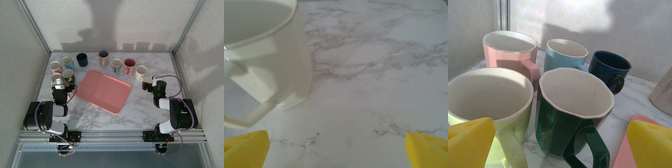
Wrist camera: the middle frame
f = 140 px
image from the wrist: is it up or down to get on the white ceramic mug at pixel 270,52 up
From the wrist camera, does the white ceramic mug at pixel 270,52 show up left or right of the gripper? left
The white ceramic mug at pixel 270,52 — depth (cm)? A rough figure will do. 9
